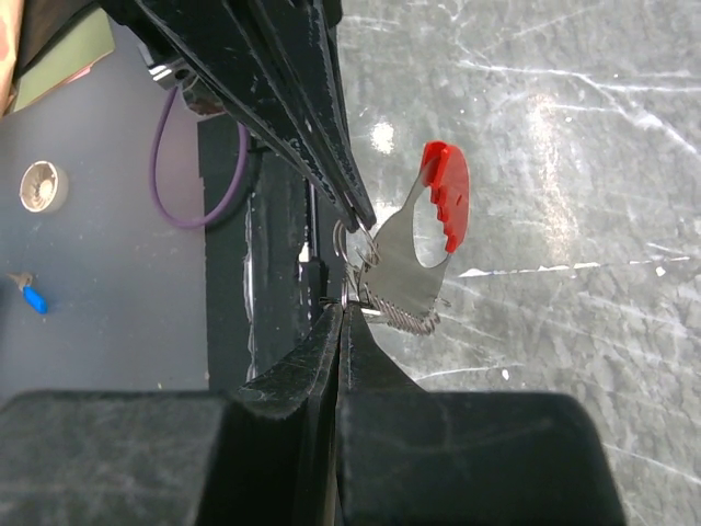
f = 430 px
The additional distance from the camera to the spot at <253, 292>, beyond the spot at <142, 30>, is 11.5 inches.
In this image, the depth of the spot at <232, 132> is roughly 18.0 inches.
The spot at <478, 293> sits 14.5 inches from the camera.
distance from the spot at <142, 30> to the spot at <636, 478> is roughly 16.1 inches
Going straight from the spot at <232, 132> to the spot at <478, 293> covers 11.9 inches.
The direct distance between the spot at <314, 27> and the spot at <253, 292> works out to 13.4 inches.
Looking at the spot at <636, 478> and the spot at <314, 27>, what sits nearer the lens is the spot at <314, 27>.
